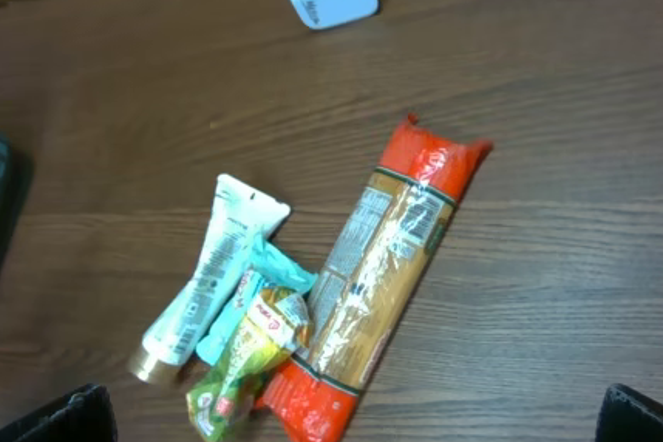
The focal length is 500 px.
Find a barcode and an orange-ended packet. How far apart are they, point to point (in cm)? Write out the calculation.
Barcode: at (418, 221), depth ≈ 42.4 cm
Orange-ended packet: at (387, 243), depth ≈ 42.5 cm
Offset across the image ≈ 3.2 cm
Depth offset = 42.5 - 42.4 = 0.1 cm
Distance = √(offset across the image² + depth offset²) = √(3.2² + 0.1²) = 3.2 cm
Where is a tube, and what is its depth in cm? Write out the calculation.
Location: (251, 214)
Opposite edges: (160, 382), (255, 191)
Size in pixels = √((255 - 160)² + (382 - 191)²) = 213 px
Real size ≈ 20.3 cm
Depth = focal length × real size / size in pixels = 500 × 20.3 / 213 = 47.7 cm
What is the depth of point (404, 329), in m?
0.435
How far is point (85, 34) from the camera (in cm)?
74.0
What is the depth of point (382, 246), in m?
0.426
